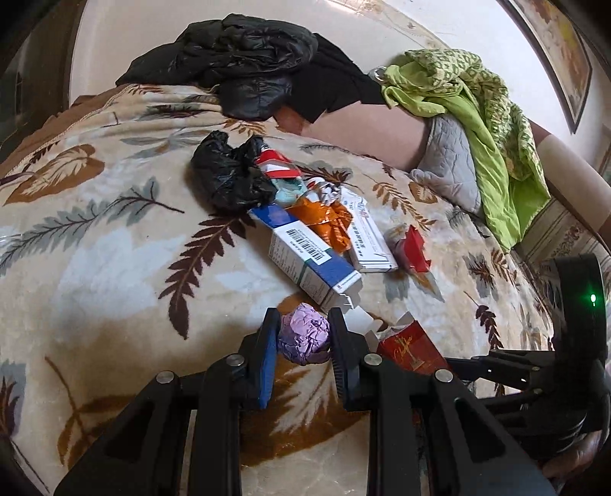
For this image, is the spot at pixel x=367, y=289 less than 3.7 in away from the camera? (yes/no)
No
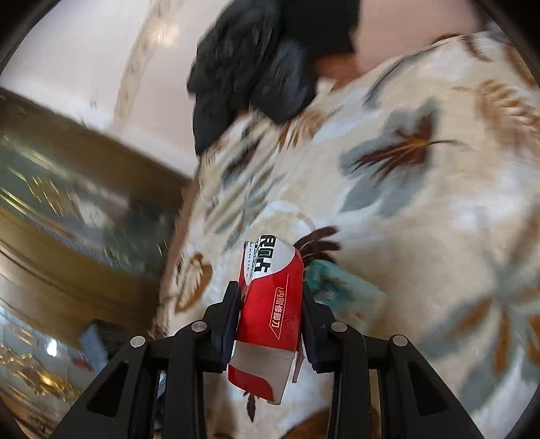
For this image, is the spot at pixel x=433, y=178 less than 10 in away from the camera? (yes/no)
Yes
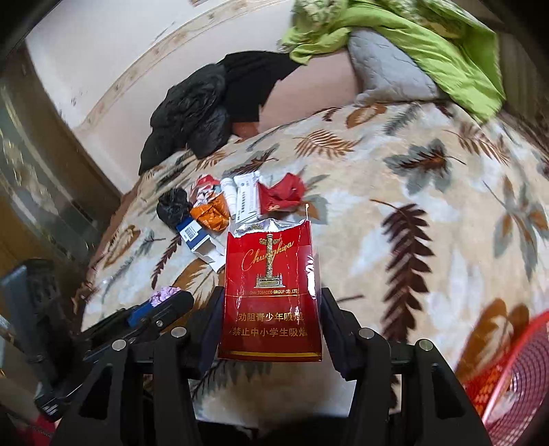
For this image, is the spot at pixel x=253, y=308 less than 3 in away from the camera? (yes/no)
No
